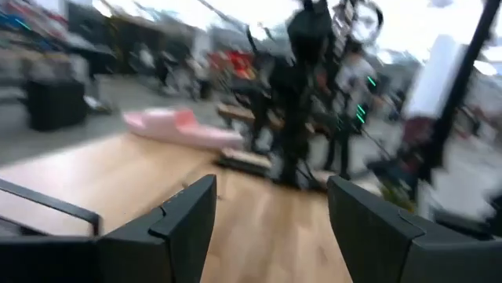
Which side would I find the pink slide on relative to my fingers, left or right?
left
